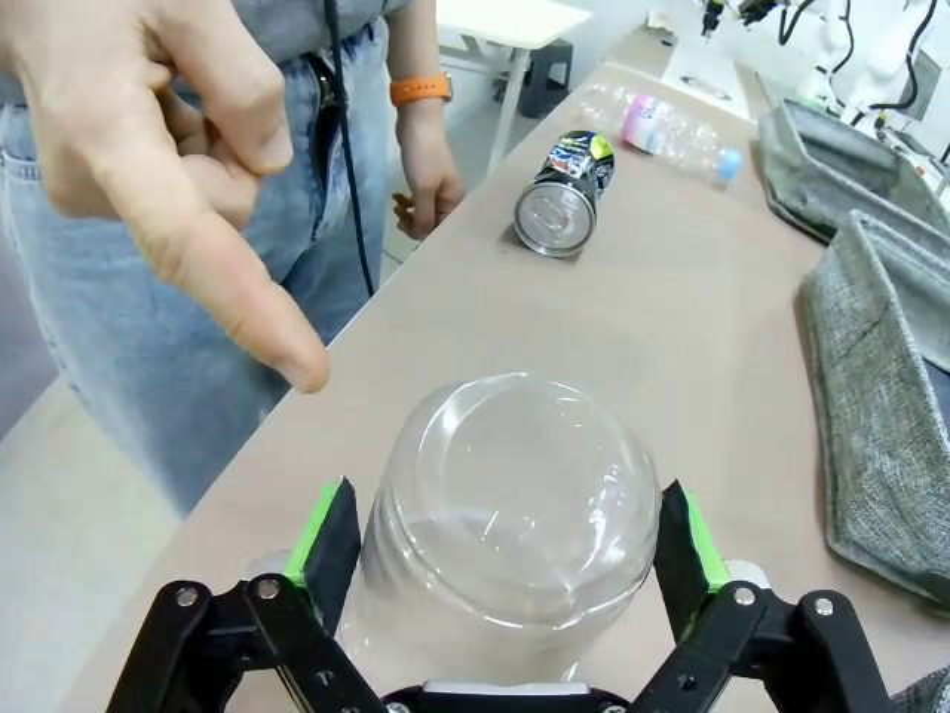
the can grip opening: 42 mm.
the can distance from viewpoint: 324 mm.
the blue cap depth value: 461 mm.
